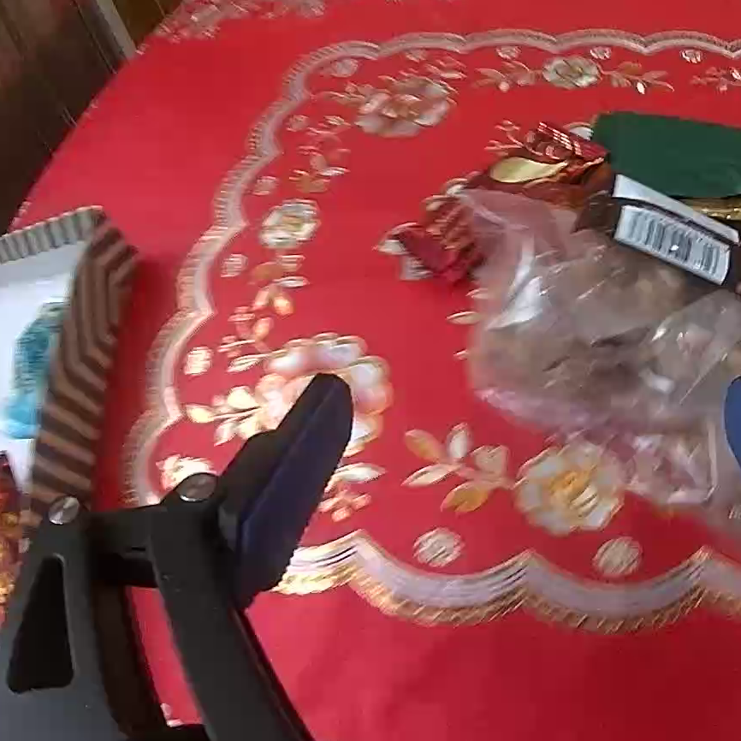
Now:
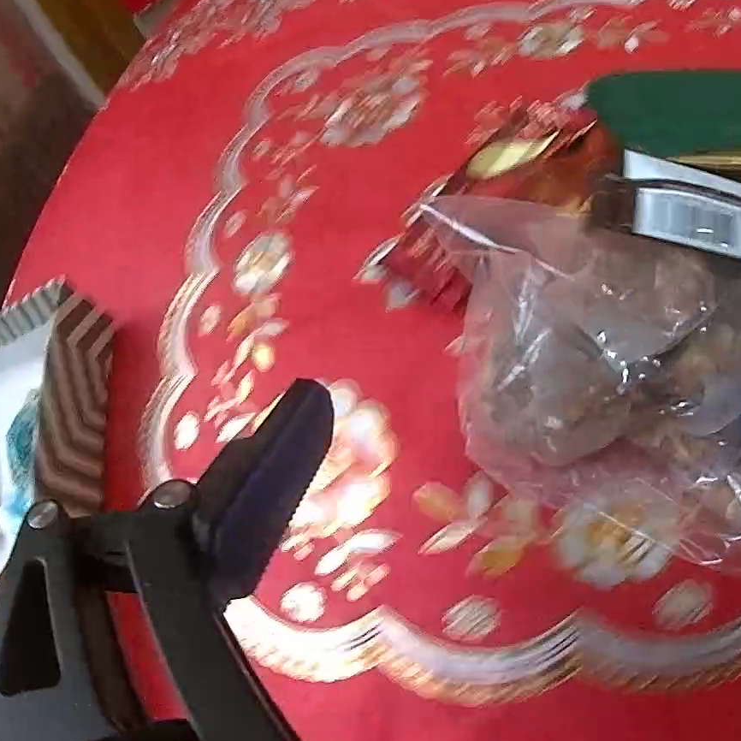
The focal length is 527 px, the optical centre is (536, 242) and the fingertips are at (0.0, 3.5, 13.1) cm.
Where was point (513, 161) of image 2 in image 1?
[527, 176]
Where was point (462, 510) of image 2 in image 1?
[443, 454]
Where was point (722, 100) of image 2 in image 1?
[709, 151]
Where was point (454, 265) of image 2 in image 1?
[463, 248]
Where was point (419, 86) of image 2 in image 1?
[450, 93]
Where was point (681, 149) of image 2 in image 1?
[666, 187]
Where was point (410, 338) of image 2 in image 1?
[417, 306]
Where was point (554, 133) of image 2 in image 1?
[565, 160]
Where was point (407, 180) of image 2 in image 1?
[430, 174]
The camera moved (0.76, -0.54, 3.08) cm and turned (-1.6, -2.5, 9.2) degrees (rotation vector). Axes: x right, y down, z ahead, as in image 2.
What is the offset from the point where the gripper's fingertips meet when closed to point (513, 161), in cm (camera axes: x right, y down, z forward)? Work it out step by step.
Same point in image 1: (527, 176)
Lens distortion: small
Corrected for the turn = (527, 176) rotated by (1.6, 2.5, -9.2) degrees = (538, 162)
Disparity in x = 538 - 513 = 25 px
Pixels from centre = 538 - 536 = 2 px
Depth = (focal length × move right - pixels from centre × move ahead) / disparity = (527 × 0.76 - 2 × 3.08) / 25 = (400.52 - 6.16) / 25 = 394.36 / 25 = 15.8 cm
Right of the camera = (x - centre x) × depth / focal length = (513 - 536) × 15.8 / 527 = -0.7 cm
Down from the camera = (y - centre y) × depth / focal length = (161 - 242) × 15.8 / 527 = -2.4 cm
From the fingertips = (right, down, depth) - fingertips = (-0.7, -2.4, 15.8) - (0.0, 3.5, 13.1) = (-0.7, -5.9, 2.7) cm
Is that point where the fingertips would close? no
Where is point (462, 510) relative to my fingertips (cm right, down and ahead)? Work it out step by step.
Same point in image 1: (443, 454)
Lens distortion: too large to triangulate
Depth ≈ 12.3 cm
Right of the camera ≈ -1.9 cm
Down from the camera ≈ 6.9 cm
From the fingertips = (right, down, depth) - fingertips = (-1.9, 6.9, 12.3) - (0.0, 3.5, 13.1) = (-1.9, 3.4, -0.8) cm
Is that point where the fingertips would close? no
